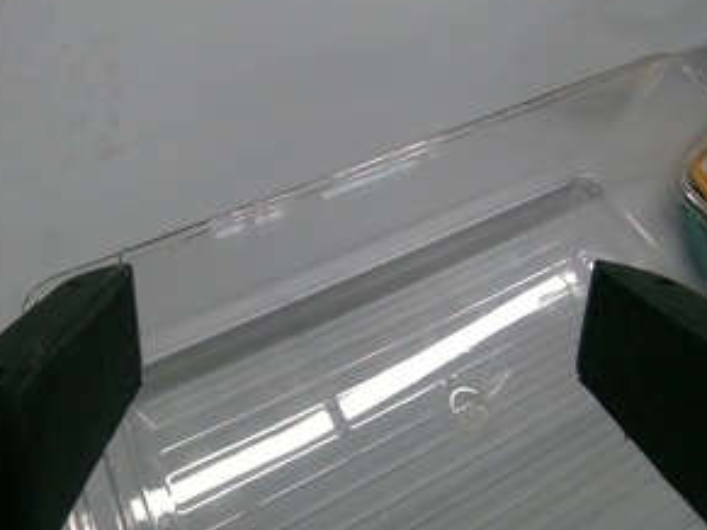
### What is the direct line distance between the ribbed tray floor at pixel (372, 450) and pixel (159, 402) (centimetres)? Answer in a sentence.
Measured in 3D, the distance from the ribbed tray floor at pixel (372, 450) to pixel (159, 402) is 8.7 cm.

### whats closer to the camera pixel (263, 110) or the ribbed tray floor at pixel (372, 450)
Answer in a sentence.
Of the two, pixel (263, 110) and the ribbed tray floor at pixel (372, 450), the one nearest the camera is the ribbed tray floor at pixel (372, 450).

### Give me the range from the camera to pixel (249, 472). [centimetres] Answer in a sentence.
Seen from the camera, pixel (249, 472) lies at a depth of 19.7 cm.

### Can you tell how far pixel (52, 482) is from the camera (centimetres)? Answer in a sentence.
In camera coordinates, pixel (52, 482) has a depth of 6.7 cm.

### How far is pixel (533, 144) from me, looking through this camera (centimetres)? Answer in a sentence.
Seen from the camera, pixel (533, 144) lies at a depth of 29.3 cm.

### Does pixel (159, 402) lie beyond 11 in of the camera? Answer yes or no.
no

